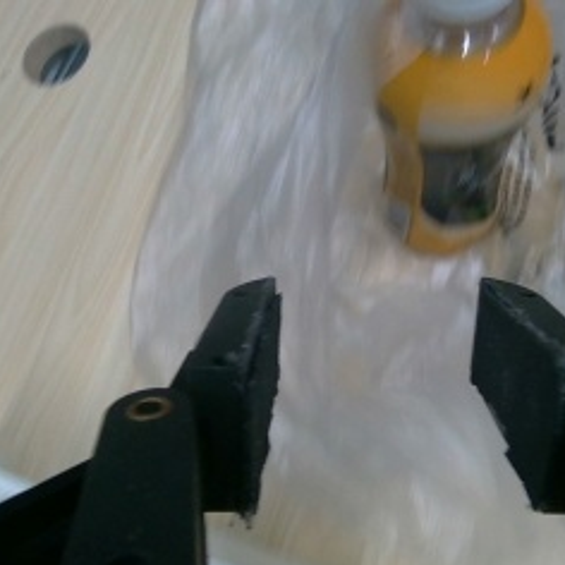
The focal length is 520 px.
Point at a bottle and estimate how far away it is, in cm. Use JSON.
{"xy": [465, 77], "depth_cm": 15.2}
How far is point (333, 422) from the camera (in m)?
0.259
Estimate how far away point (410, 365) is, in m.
0.261
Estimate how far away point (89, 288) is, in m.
0.298
